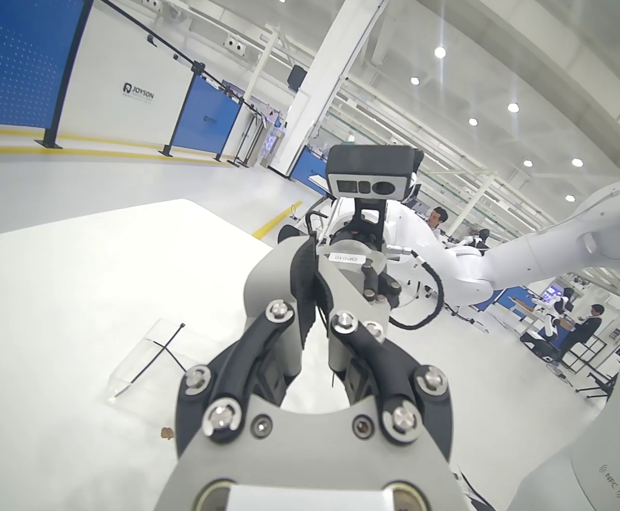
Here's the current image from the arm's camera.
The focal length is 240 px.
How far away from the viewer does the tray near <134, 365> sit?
27.0 centimetres.

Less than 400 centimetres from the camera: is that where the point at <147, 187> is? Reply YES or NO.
YES.

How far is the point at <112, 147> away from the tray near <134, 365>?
294.4 centimetres.

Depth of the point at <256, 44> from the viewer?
427.5 centimetres.

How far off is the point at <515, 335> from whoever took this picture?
422.5 centimetres.

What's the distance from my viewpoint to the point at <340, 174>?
18.8 centimetres.

